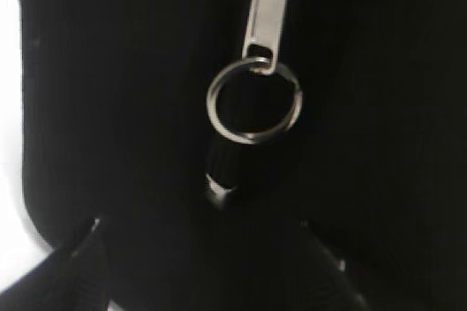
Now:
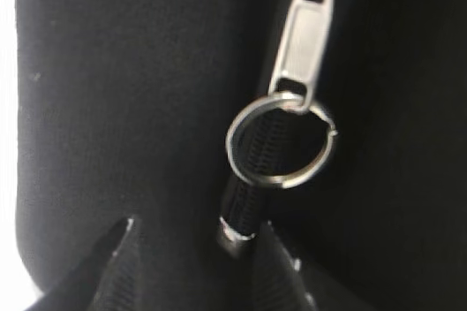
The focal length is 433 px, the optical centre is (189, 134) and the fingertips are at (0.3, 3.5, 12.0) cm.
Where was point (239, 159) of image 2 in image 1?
[220, 119]
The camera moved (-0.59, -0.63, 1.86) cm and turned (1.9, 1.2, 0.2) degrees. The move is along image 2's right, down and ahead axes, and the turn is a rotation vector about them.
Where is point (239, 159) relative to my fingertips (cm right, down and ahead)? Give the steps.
Match in image 1: (220, 119)
Lens distortion: small
Without the rotation = (220, 119) rotated by (-1.9, -1.2, -0.2) degrees = (211, 133)
Disparity in x = 211 − 239 = -28 px
Pixels from centre = 211 − 189 = 22 px
Depth = (focal length × move right − pixels from centre × move ahead) ÷ disparity = (433 × (-0.59) − 22 × 1.86) ÷ (-28) = (-255.47 − 40.92) ÷ (-28) = -296.39 ÷ (-28) = 10.6 cm
Right of the camera = (x − centre x) × depth ÷ focal length = (239 − 189) × 10.6 ÷ 433 = 1.2 cm
Down from the camera = (y − centre y) × depth ÷ focal length = (159 − 134) × 10.6 ÷ 433 = 0.6 cm
Offset = (right, down, depth) − fingertips = (1.2, 0.6, 10.6) − (0.3, 3.5, 12.0) = (0.9, -2.9, -1.4) cm
Is that point where the fingertips would close? no
